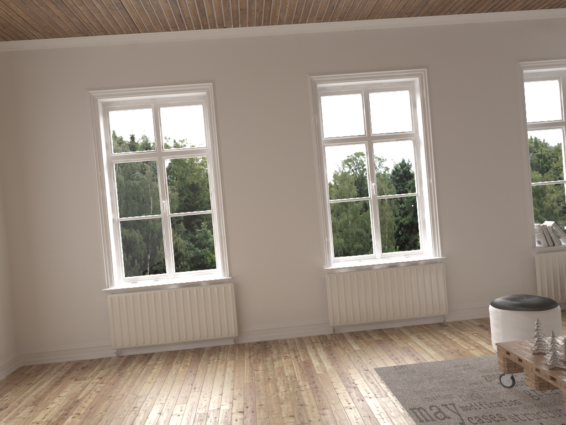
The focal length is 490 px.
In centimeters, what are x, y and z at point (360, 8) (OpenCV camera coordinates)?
(72, -189, 455)

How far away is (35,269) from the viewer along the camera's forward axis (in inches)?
187

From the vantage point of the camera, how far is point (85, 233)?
4770 mm

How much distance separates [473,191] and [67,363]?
4373 mm

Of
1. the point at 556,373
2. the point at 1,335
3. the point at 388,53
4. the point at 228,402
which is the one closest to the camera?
the point at 556,373

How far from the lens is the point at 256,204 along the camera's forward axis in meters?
4.89

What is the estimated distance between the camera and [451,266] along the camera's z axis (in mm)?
5040

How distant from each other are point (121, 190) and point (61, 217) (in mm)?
622

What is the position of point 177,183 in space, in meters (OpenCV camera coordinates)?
(-1.09, -0.30, 5.03)

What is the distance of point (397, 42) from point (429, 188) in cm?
152

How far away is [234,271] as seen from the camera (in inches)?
192

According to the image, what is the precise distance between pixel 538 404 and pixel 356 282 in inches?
83.6

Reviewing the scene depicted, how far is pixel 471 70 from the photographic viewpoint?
5024 millimetres

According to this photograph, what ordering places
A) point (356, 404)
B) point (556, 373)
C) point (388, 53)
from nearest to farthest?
point (556, 373) → point (356, 404) → point (388, 53)

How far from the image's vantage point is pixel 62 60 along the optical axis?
4.73 m

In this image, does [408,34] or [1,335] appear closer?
[1,335]

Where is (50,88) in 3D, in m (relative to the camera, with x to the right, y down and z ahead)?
(-2.25, -1.19, 4.73)

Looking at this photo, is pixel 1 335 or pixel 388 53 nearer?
pixel 1 335

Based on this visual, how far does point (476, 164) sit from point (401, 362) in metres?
2.28

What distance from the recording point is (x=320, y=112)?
16.7 ft

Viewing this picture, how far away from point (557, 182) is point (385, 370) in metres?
3.07

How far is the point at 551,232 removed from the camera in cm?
509

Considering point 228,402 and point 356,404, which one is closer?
point 356,404
